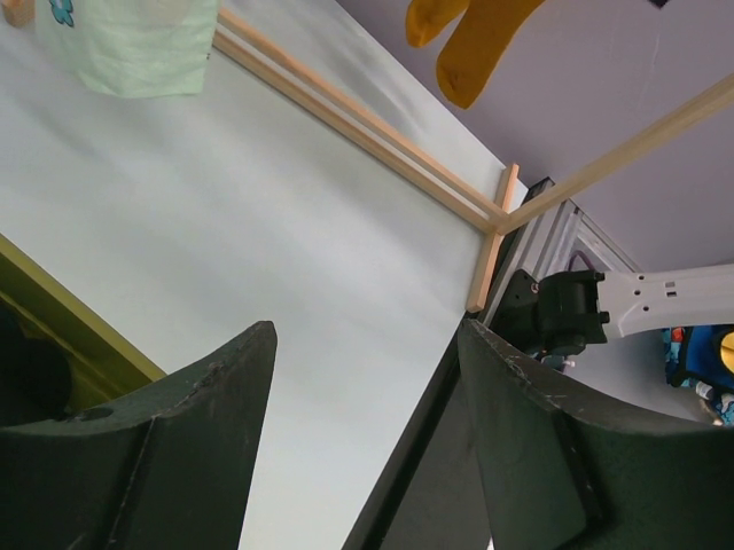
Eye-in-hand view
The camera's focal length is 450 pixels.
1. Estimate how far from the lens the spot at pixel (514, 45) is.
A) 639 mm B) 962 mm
A
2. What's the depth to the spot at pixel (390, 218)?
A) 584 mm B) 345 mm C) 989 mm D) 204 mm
A
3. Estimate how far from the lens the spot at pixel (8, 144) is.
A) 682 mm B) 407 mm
B
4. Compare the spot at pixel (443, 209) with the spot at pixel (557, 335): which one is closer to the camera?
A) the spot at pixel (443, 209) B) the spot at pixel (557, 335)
B
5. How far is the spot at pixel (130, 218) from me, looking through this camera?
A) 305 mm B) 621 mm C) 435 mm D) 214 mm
C
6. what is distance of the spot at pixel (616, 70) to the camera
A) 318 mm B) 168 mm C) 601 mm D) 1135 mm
C
